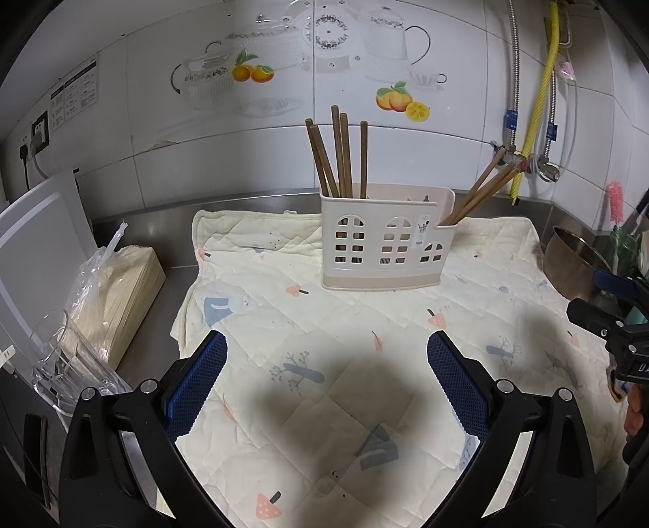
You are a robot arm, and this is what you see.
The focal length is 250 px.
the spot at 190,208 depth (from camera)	0.371 meters
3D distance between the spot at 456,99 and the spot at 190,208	0.507 meters
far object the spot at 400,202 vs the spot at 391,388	the spot at 400,202
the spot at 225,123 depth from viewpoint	0.327 meters
